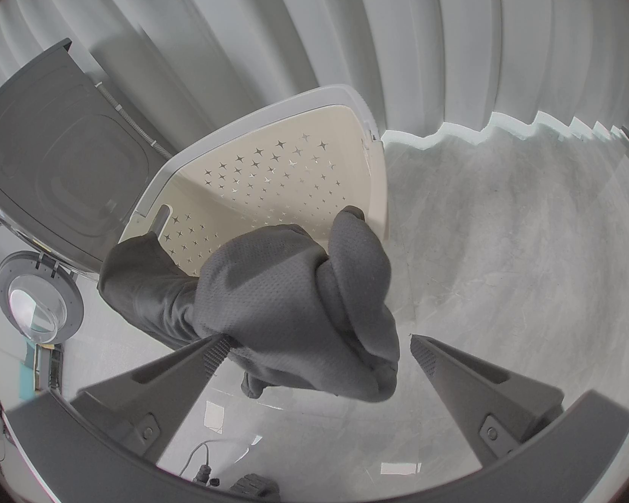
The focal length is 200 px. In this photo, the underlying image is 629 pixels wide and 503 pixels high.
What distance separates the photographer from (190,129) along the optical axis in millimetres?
553

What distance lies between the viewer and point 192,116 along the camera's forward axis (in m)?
0.505

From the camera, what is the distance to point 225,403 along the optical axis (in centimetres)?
42.9

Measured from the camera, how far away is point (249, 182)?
0.354 meters

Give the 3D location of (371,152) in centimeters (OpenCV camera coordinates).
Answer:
(3.7, -6.3, 11.5)

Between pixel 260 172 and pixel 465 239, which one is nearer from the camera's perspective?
pixel 260 172

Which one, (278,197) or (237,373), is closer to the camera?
(278,197)

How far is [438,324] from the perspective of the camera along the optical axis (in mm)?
349

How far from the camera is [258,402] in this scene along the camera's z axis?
0.406 metres

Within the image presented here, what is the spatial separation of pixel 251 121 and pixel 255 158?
2.57 inches

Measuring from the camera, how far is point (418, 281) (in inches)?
15.95

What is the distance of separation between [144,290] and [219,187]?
26.0cm

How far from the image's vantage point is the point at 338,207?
389 millimetres

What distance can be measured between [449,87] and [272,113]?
56.9 centimetres

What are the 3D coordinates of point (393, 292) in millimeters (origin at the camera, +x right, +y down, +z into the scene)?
(174, 93, 415)

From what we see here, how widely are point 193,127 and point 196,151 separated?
421 mm

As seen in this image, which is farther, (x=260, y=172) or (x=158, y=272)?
(x=260, y=172)

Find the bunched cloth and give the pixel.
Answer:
(308, 303)
